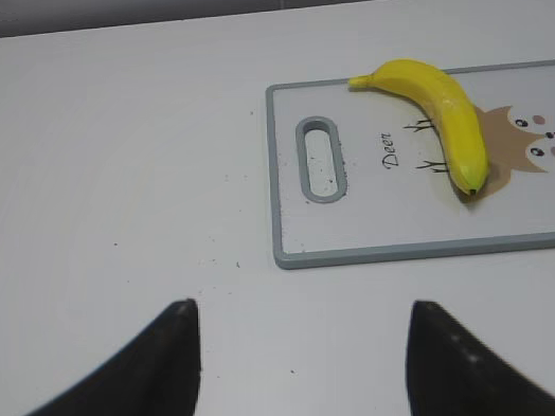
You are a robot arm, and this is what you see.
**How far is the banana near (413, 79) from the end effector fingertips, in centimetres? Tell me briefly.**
Measured from the fingertips, the banana is 42 centimeters away.

